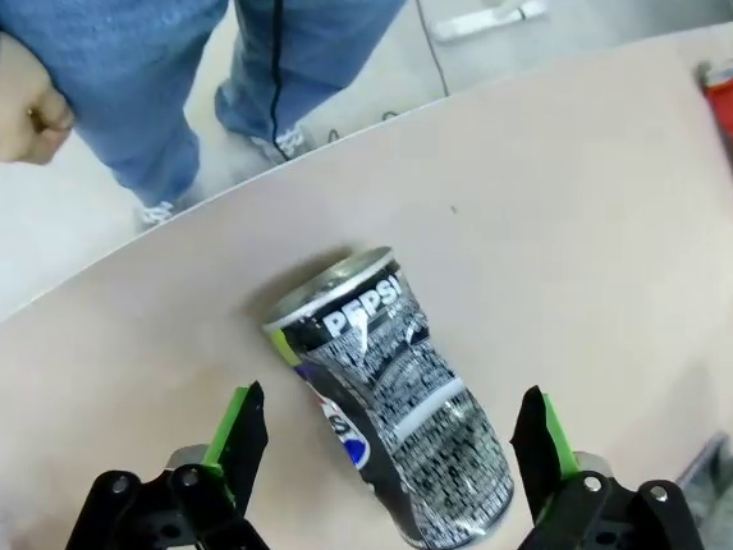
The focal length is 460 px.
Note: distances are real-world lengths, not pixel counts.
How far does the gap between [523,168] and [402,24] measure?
3.636 ft

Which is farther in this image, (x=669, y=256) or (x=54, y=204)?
(x=54, y=204)

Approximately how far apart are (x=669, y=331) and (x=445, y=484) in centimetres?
19.8

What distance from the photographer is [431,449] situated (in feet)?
0.491

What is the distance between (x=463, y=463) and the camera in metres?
0.153

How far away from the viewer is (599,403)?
23.0 centimetres

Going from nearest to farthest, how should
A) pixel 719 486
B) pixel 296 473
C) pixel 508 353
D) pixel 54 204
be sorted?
pixel 296 473, pixel 508 353, pixel 719 486, pixel 54 204

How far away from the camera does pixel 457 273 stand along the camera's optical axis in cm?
20.1

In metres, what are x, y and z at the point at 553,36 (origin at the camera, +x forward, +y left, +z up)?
(1.292, -0.609, 0.780)

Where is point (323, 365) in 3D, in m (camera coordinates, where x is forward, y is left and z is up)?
(0.139, 0.013, -0.028)

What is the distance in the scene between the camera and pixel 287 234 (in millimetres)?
178

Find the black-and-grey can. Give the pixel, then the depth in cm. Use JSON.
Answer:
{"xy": [397, 398], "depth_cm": 14.6}

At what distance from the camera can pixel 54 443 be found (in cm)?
14.8

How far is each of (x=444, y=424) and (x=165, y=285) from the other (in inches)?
4.49

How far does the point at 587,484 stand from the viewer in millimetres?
94

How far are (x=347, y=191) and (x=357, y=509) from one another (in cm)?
13.7

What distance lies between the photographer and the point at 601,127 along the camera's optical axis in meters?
0.231

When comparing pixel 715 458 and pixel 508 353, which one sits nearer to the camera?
pixel 508 353
